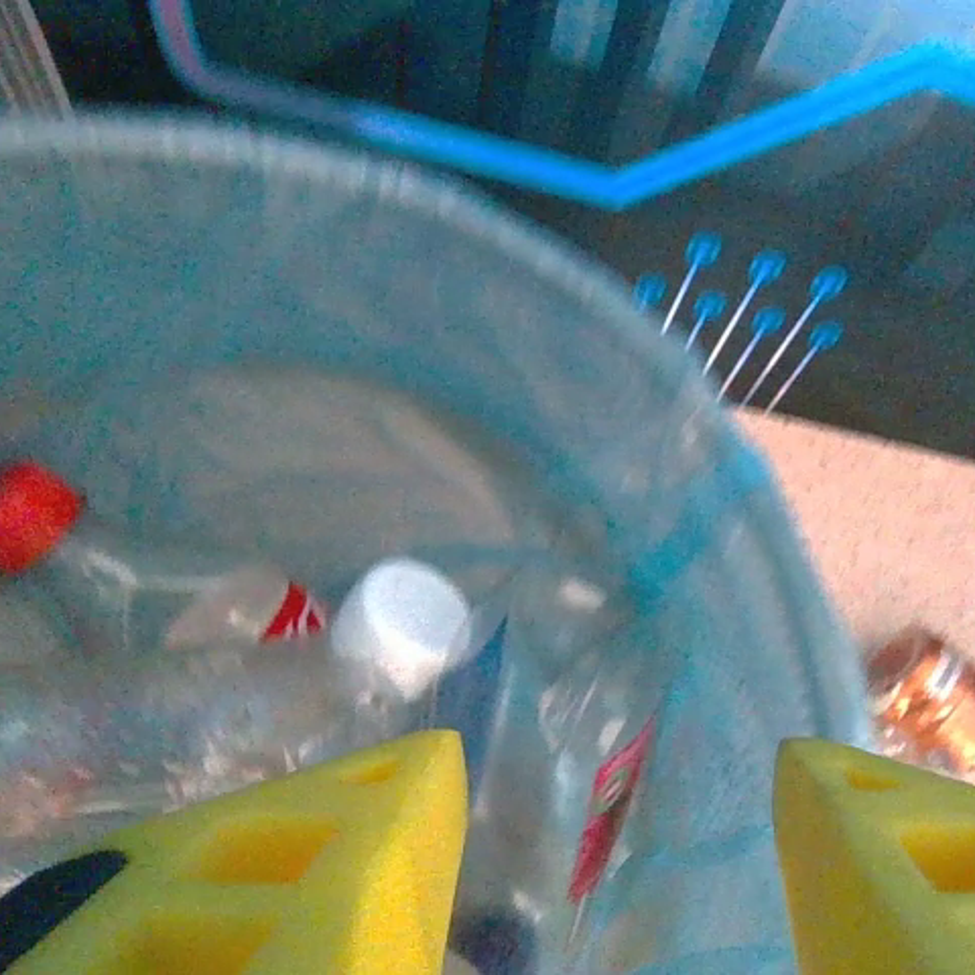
- Wedging a spacer between the brown bottle at 947,720 and the red cap at 23,508, should it be placed just right or left of the brown bottle at 947,720 in the image? Answer in JSON.
- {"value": "left"}
- Would a student be correct in claiming the camera is closer to the red cap at 23,508 than to the brown bottle at 947,720? Answer in JSON.
- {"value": "yes"}
- If the red cap at 23,508 had been mistakenly moved to exactly where the brown bottle at 947,720 is, which way would it need to go back in the image, left or right? Answer in JSON.
- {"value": "left"}
- To bring the camera into contact with one of the brown bottle at 947,720 or the red cap at 23,508, which needs less travel? Answer in JSON.
- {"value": "the red cap"}
- If the robot collected items in top-down order as shown in the photo, which of the red cap at 23,508 or the brown bottle at 947,720 would be collected later? Answer in JSON.
- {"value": "the brown bottle"}
